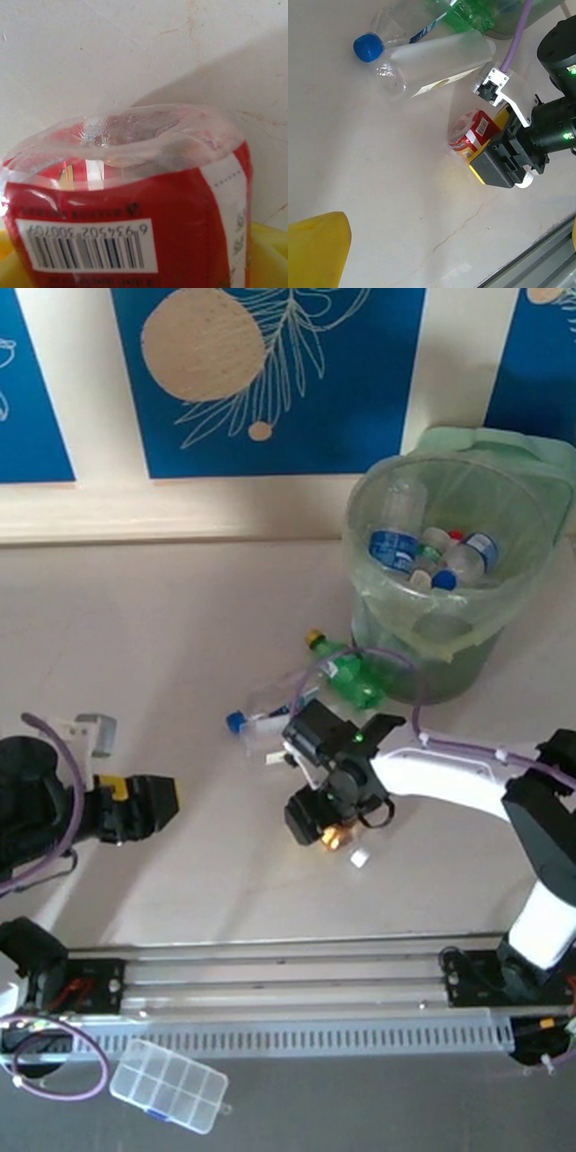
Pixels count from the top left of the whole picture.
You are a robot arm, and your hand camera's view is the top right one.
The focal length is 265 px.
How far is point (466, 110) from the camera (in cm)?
40.6
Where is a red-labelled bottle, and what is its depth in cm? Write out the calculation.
Location: (467, 139)
Edge pixels: (451, 149), (489, 116)
Size in the image = sqrt((489 - 451)^2 + (149 - 116)^2) = 50 px
True size ≈ 6.7 cm
Distance from the camera = focal length * true size / size in the image = 265 * 6.7 / 50 = 35.5 cm
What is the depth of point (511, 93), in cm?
28.0
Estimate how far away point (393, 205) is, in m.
0.300
